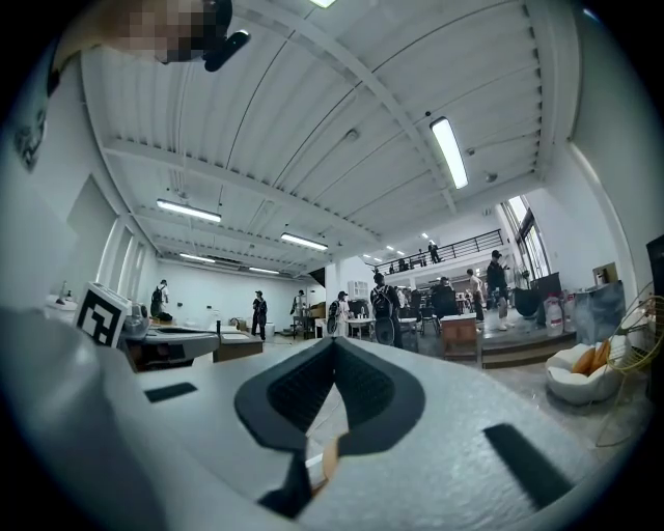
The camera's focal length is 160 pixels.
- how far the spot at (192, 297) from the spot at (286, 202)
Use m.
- approximately 4.90 m
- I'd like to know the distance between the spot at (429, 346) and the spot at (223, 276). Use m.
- approximately 6.40 m
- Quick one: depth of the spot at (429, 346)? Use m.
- approximately 2.70 m
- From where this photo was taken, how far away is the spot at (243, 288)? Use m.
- approximately 5.20 m
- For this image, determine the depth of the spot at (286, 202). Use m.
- approximately 2.36 m
